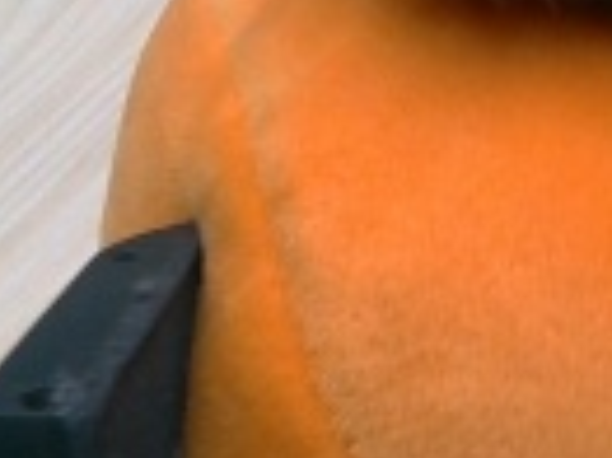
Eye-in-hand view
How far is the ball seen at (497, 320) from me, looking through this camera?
Close to 7.4 cm.
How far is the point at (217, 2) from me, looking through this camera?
Close to 9.6 cm.
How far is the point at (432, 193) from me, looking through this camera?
Close to 8.8 cm.
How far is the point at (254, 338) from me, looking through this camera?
Close to 8.0 cm.
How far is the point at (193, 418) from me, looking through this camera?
Close to 8.4 cm.
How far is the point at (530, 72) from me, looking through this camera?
Close to 8.0 cm.
